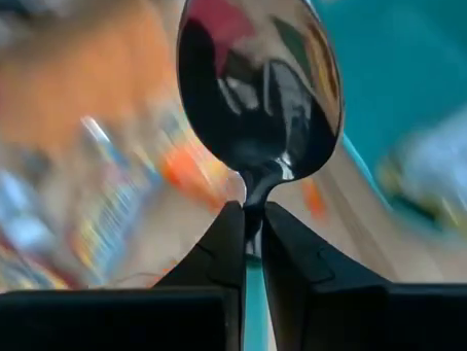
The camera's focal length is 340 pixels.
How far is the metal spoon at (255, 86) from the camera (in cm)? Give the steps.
Real size: about 5.1 cm
Opposite edges: (182, 103), (337, 69)
Apparent size = sqrt((337 - 182)^2 + (103 - 69)^2) = 159 px
Distance from the camera = focal length * real size / apparent size = 340 * 5.1 / 159 = 10.9 cm
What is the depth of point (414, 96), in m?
0.35
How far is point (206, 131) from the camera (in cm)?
11.4
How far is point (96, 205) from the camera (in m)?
0.38
